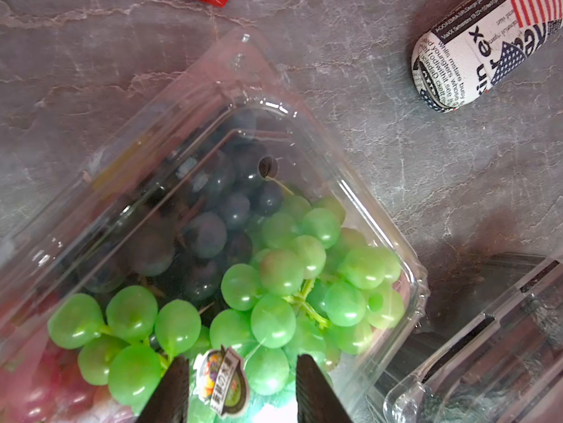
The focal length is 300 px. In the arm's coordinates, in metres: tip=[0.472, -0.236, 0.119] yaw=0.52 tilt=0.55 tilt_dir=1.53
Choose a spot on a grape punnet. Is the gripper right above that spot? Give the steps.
Grape punnet: pixel (234, 259)
Where the gripper would land: (232, 352)
Error right in the picture ≈ 0.008 m
Error up in the picture ≈ 0.026 m
Picture right, in the arm's axes = (cos(yaw), sin(yaw)) = (cos(0.52), sin(0.52)) = (0.868, 0.497)
Picture up, in the arm's axes = (-sin(yaw), cos(yaw)) = (-0.497, 0.868)
Move = error right × picture right + error up × picture up = 0.008 × (0.868, 0.497) + 0.026 × (-0.497, 0.868) = (-0.006, 0.027) m
Goal = tip + move = (0.472, -0.236) + (-0.006, 0.027) = (0.466, -0.209) m
Distance to move = √((-0.006)² + 0.027²) = 0.028 m
Lined up (within 0.02 m)? 0.028 ≥ 0.02, so no
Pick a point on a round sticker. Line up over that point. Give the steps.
Round sticker: pixel (221, 383)
Where the gripper would land: (232, 352)
Error right in the picture ≈ -0.004 m
Error up in the picture ≈ -0.009 m
Picture right, in the arm's axes = (cos(yaw), sin(yaw)) = (cos(0.52), sin(0.52)) = (0.868, 0.497)
Picture up, in the arm's axes = (-sin(yaw), cos(yaw)) = (-0.497, 0.868)
Move = error right × picture right + error up × picture up = -0.004 × (0.868, 0.497) + (-0.009) × (-0.497, 0.868) = (0.001, -0.010) m
Goal = tip + move = (0.472, -0.236) + (0.001, -0.010) = (0.473, -0.246) m
Distance to move = √(0.001² + (-0.010)²) = 0.010 m
Lined up already (within 0.02 m)? 0.010 < 0.02, so yes
